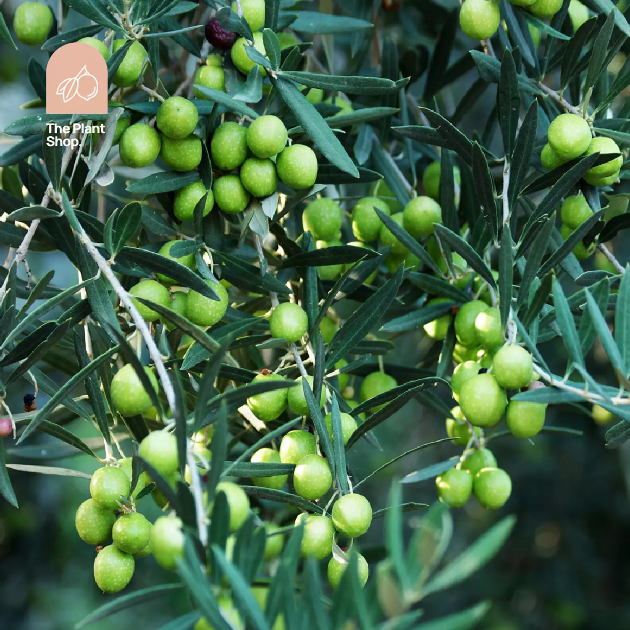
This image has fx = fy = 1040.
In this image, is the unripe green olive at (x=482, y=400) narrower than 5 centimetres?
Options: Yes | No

Yes

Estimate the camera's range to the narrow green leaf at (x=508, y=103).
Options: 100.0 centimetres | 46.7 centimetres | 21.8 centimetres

46.7 centimetres

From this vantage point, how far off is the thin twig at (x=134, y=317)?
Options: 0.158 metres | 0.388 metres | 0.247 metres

0.388 metres

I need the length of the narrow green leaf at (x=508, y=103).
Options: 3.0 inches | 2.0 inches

2.0 inches

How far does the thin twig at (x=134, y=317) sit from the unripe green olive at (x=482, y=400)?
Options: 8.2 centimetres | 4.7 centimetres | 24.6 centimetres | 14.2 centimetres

14.2 centimetres

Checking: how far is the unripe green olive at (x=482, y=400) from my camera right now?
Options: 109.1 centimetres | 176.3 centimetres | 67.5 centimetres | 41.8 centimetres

41.8 centimetres

